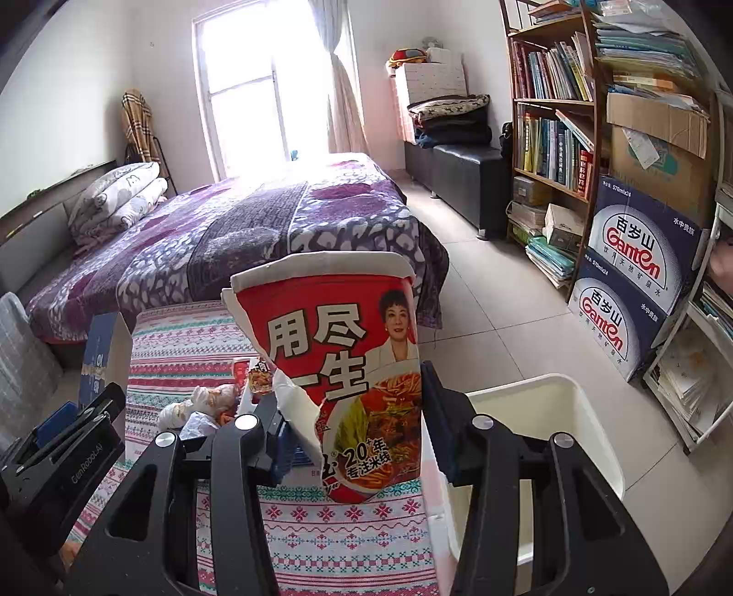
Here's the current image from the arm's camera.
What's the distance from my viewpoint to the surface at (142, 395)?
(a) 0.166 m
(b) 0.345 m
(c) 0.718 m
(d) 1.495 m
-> b
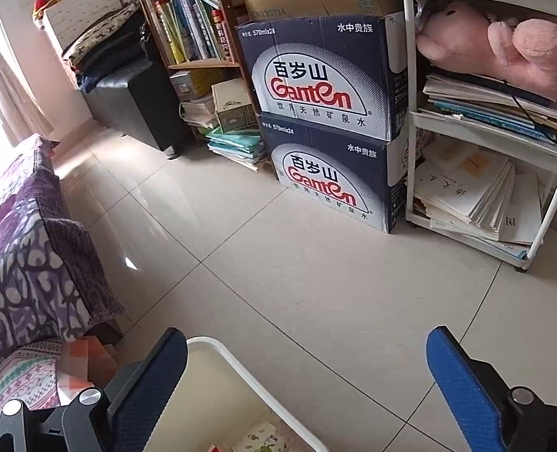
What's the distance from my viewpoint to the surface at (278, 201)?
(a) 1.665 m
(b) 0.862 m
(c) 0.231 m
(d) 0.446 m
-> b
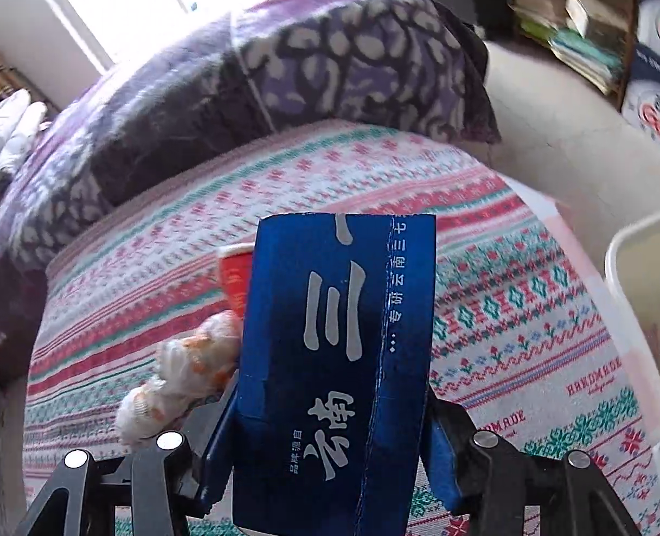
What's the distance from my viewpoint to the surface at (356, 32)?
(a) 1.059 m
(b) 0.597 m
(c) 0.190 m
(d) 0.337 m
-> d
